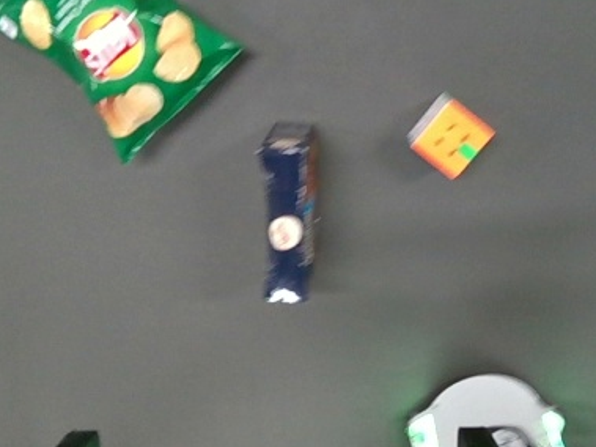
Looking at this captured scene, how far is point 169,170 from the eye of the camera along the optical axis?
0.634 m

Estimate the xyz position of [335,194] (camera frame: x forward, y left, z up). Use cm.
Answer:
(63.2, -3.9, 3.0)

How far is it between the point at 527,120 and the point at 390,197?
15.4 centimetres

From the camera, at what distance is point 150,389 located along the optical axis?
73.4 cm

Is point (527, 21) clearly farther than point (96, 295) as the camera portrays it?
No

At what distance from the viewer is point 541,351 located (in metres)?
0.683

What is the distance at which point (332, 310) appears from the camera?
26.79 inches

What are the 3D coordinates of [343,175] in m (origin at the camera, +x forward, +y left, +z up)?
(0.624, -0.047, 0.049)

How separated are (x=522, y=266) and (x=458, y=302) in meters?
0.079

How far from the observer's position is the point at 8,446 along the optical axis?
2.566 ft

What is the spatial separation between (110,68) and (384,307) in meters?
0.372

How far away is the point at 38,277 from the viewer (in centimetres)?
69.0

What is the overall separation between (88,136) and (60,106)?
39mm

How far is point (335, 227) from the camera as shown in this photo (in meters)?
0.644

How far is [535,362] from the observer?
2.259ft

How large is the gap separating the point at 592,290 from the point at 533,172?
15.5cm

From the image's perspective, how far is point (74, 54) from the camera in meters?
0.553

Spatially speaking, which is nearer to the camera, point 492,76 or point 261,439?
point 492,76

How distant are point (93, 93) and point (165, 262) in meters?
0.198

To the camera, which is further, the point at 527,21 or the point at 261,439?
the point at 261,439

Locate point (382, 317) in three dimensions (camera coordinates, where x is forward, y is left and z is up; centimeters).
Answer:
(67.9, -9.5, -10.5)
